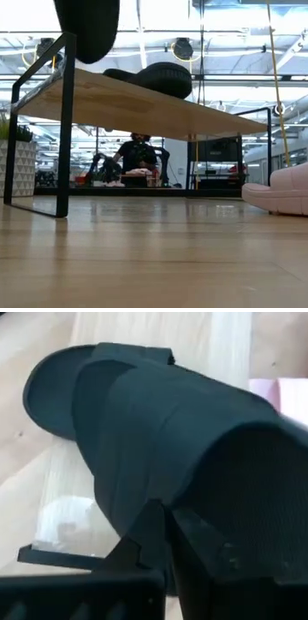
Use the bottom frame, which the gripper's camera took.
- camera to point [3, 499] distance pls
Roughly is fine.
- 40 cm
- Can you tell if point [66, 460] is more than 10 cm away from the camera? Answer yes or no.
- yes
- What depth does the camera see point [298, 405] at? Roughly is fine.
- 42 cm
